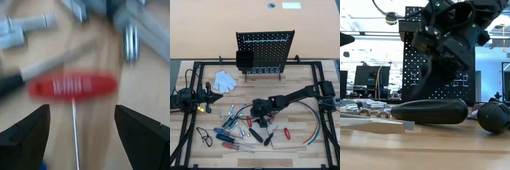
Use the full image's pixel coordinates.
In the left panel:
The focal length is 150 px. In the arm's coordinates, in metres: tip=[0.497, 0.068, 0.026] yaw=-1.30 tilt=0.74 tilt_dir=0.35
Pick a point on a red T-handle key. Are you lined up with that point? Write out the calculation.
Red T-handle key: pixel (74, 87)
Spot straight below the gripper: (82, 118)
Offset right in the image ≈ -0.007 m
Offset up in the image ≈ 0.024 m
Image right, in the arm's axes = (cos(yaw), sin(yaw)) = (cos(-1.30), sin(-1.30)) = (0.267, -0.964)
Image up, in the arm's axes = (-sin(yaw), cos(yaw)) = (0.964, 0.267)
Move = offset right * image right + offset up * image up = -0.007 * (0.267, -0.964) + 0.024 * (0.964, 0.267) = (0.021, 0.013) m
New position = tip + move = (0.497, 0.068) + (0.021, 0.013) = (0.518, 0.081) m
Length of the move = sqrt(0.021^2 + 0.013^2) = 0.025 m
Lined up (within 0.02 m)? 0.025 >= 0.02, so no
